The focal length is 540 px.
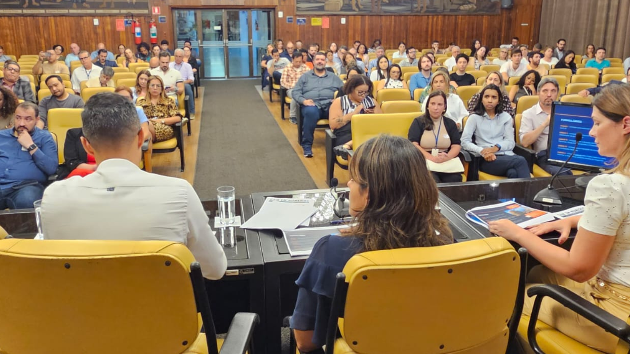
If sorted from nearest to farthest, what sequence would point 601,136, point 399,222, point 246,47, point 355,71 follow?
1. point 399,222
2. point 601,136
3. point 355,71
4. point 246,47

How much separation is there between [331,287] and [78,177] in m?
0.88

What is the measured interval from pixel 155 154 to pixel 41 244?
17.7 ft

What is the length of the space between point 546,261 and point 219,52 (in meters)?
13.6

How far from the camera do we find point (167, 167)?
19.8ft

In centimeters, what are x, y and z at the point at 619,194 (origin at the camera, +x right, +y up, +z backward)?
(94, -5, -167)

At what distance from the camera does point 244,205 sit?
97.6 inches

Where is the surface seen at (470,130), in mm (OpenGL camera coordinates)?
(1246, 372, -4360)

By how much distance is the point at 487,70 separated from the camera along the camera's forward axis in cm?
981

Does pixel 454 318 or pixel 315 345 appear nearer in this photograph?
pixel 454 318

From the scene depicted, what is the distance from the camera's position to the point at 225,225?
221 centimetres

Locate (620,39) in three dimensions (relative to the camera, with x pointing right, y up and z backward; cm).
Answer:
(703, 315, -1254)

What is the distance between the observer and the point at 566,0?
14.4 m

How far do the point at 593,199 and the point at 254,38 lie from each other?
13514mm

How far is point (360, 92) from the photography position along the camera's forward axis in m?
5.42

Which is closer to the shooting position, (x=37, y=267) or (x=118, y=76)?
(x=37, y=267)

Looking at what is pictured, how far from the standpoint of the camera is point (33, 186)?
3.68 meters

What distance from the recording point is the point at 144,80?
230 inches

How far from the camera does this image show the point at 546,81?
455cm

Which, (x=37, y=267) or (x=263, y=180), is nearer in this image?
(x=37, y=267)

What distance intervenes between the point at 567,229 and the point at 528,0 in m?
15.1

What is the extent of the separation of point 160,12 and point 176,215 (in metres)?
13.2

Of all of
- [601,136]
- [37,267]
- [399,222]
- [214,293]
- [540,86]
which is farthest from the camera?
[540,86]
